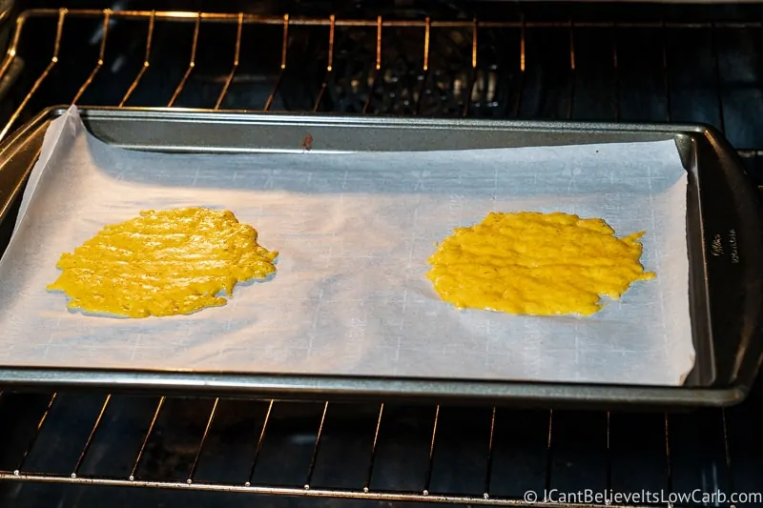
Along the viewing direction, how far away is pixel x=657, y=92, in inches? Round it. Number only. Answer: 38
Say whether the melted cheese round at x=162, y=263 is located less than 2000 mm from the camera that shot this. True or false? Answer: True.
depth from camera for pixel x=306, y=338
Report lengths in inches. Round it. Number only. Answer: 30
